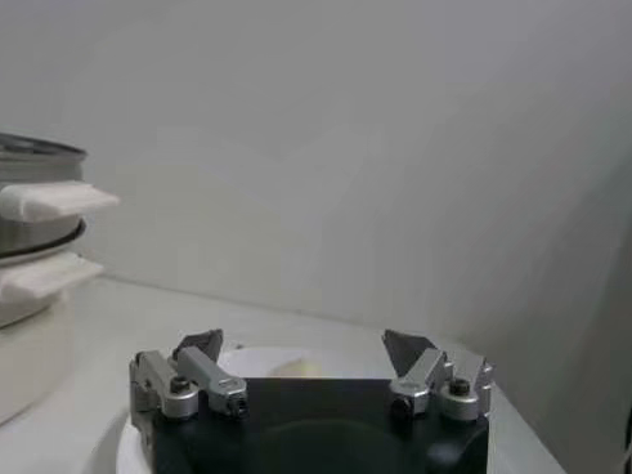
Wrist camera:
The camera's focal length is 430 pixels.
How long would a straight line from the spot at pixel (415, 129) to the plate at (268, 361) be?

Approx. 39.8 centimeters.

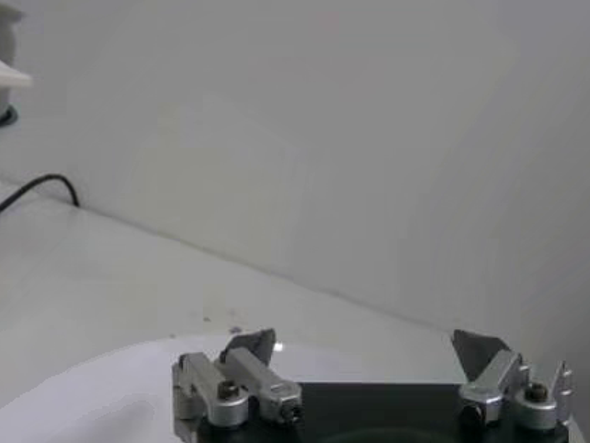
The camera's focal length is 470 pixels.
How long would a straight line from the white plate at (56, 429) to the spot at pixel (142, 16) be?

Approx. 50.6 centimeters.

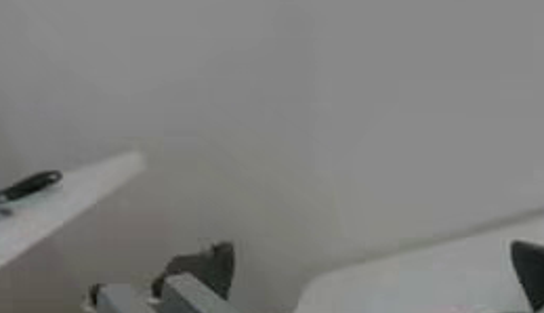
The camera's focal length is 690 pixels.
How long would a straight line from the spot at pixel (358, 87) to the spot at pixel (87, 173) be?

Approx. 30.4 centimeters.

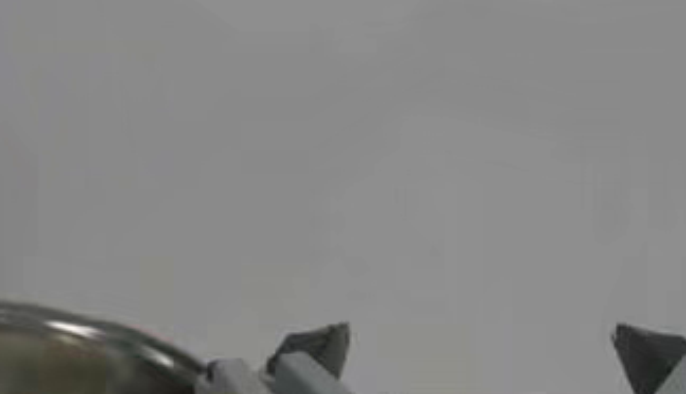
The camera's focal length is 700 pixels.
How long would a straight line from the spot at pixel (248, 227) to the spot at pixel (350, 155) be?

Approx. 13.7 centimeters.

